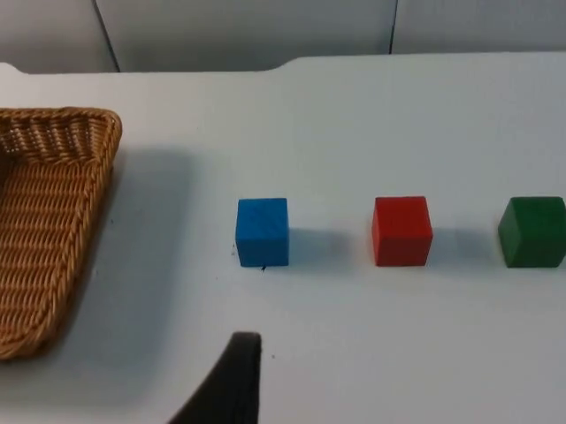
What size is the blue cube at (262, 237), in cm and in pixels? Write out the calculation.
Actual size ≈ 6.7 cm
Opposite edges: (262, 199), (262, 266)
Size in pixels = 266 - 199 = 67 px
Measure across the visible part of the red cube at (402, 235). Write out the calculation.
Actual size ≈ 6.7 cm
Opposite edges: (401, 196), (403, 265)
Size in pixels = √((403 - 401)² + (265 - 196)²) = 69 px
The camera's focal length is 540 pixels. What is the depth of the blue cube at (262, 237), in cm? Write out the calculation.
Depth = focal length · actual size / size in pixels = 540 · 6.7 / 67 = 54.0 cm
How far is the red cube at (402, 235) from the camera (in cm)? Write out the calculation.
Depth = focal length · actual size / size in pixels = 540 · 6.7 / 69 = 52.4 cm
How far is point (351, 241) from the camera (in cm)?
55.4
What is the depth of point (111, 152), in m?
0.564
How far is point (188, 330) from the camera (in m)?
0.502
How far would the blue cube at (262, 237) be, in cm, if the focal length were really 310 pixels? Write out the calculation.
Depth = focal length · actual size / size in pixels = 310 · 6.7 / 67 = 31.0 cm
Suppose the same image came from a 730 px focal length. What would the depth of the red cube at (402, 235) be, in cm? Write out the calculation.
Depth = focal length · actual size / size in pixels = 730 · 6.7 / 69 = 70.9 cm
